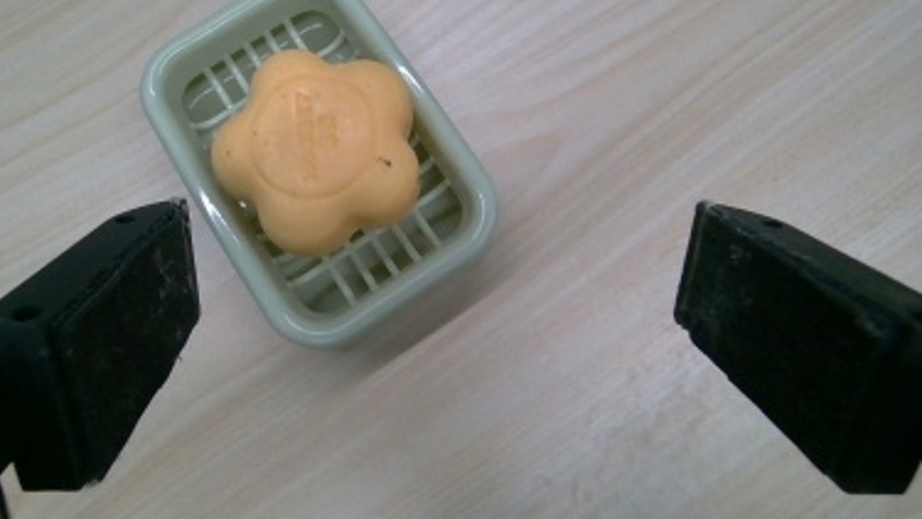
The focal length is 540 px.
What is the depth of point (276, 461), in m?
0.19
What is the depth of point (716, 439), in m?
0.19
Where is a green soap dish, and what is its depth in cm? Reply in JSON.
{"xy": [458, 254], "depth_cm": 16.9}
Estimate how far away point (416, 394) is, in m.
0.19
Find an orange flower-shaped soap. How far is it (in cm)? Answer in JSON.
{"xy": [315, 151], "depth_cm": 15.7}
